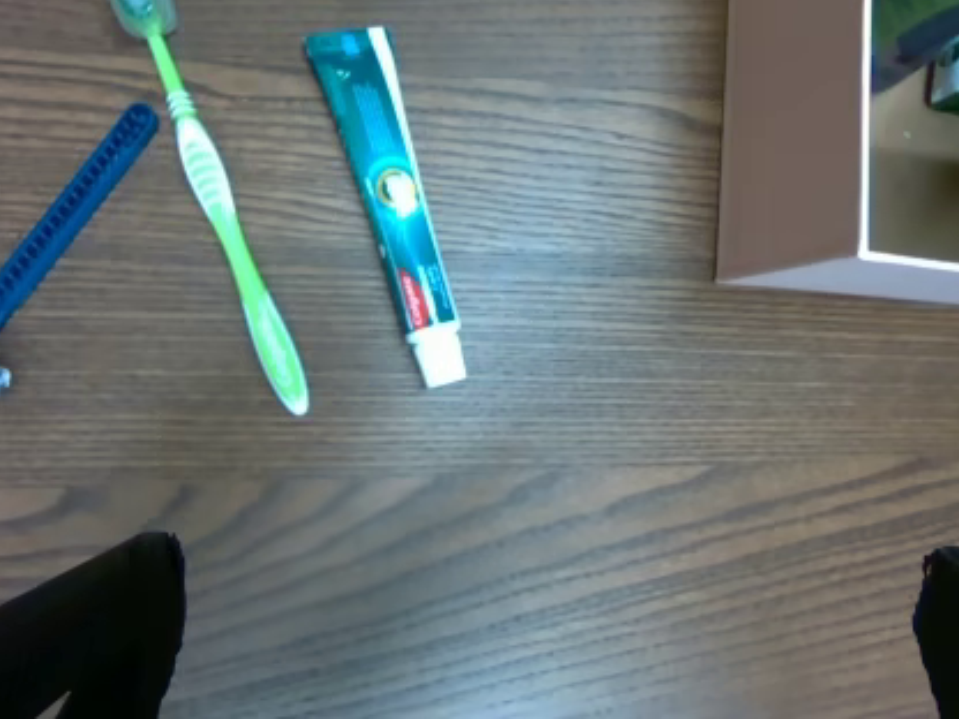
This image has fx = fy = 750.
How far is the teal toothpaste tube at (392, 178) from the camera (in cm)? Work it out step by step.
Real size ≈ 14.5 cm
Opposite edges: (343, 30), (459, 380)
Size in the image = √((459 - 343)² + (380 - 30)²) = 369 px
Depth = focal length · real size / size in the image = 750 · 14.5 / 369 = 29.5 cm
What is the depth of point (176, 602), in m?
0.094
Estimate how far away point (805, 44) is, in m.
0.275
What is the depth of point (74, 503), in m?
0.268
